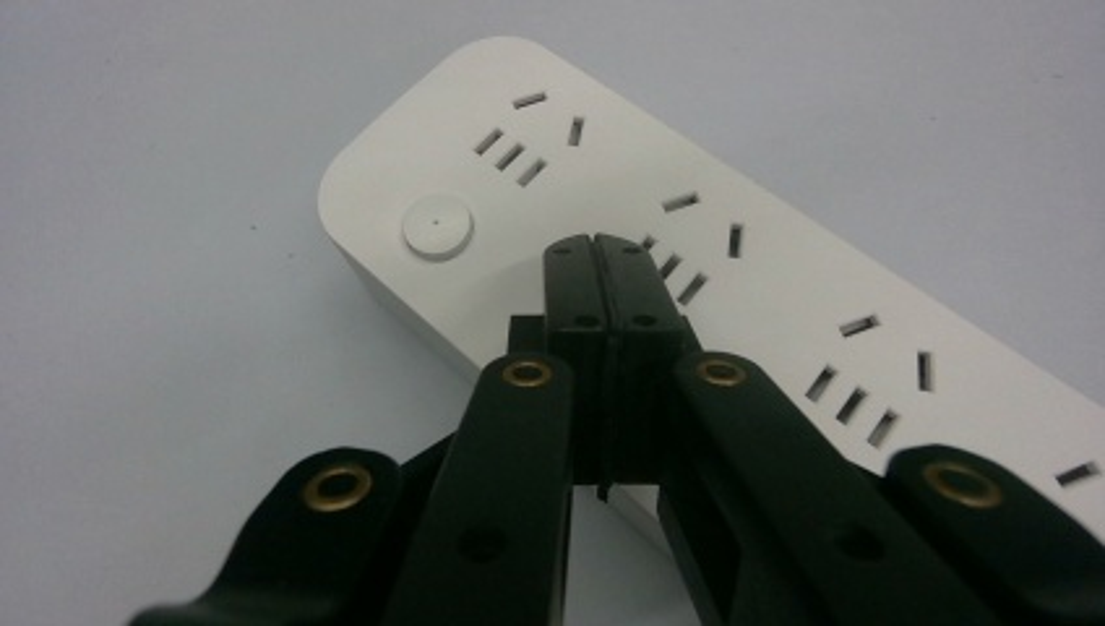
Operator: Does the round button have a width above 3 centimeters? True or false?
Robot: false
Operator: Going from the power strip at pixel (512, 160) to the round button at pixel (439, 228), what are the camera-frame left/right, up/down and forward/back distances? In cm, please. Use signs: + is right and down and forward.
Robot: [-1.4, +1.6, -0.8]
